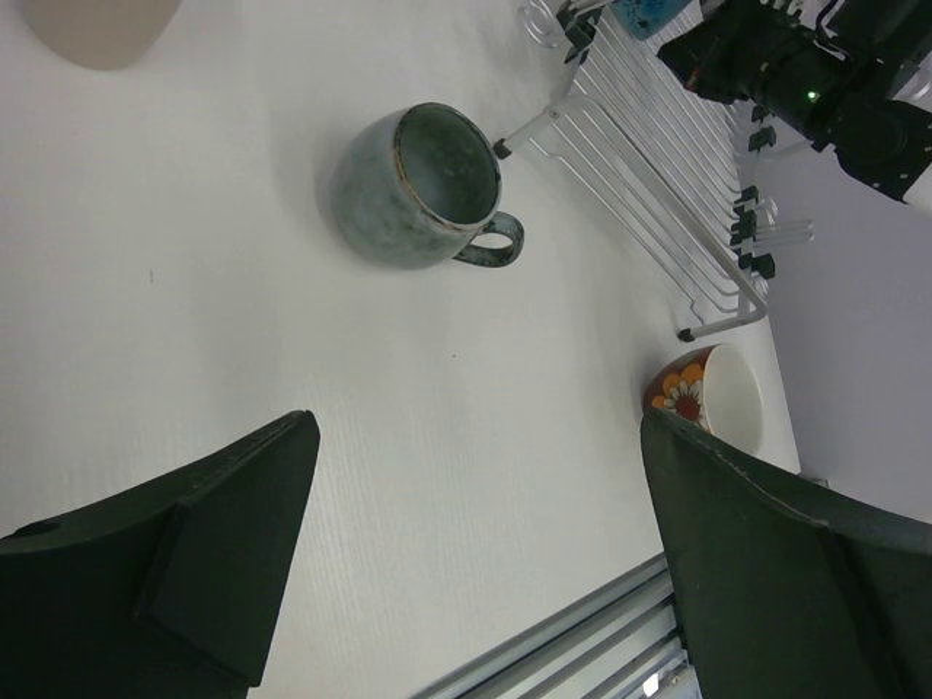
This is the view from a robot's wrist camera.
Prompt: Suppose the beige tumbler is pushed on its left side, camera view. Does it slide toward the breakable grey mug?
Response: yes

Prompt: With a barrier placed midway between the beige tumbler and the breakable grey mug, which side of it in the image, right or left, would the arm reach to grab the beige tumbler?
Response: left

